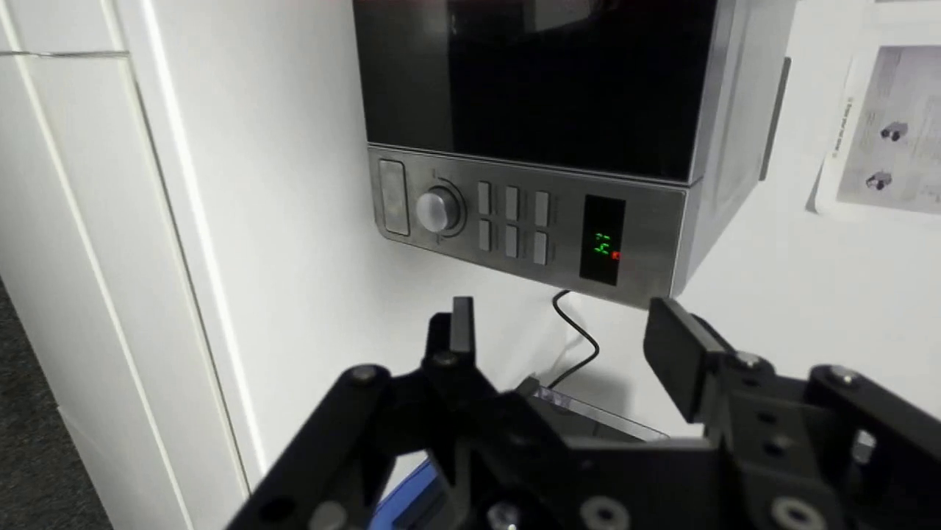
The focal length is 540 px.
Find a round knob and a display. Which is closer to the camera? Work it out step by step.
Round knob: at (439, 207), depth ~ 35.9 cm
Display: at (603, 227), depth ~ 29.7 cm
Depths: 29.7 < 35.9
Answer: display
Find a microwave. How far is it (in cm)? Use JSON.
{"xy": [573, 115], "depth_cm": 28.8}
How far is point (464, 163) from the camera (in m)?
0.347
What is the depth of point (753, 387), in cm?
11.8
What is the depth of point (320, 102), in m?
0.368
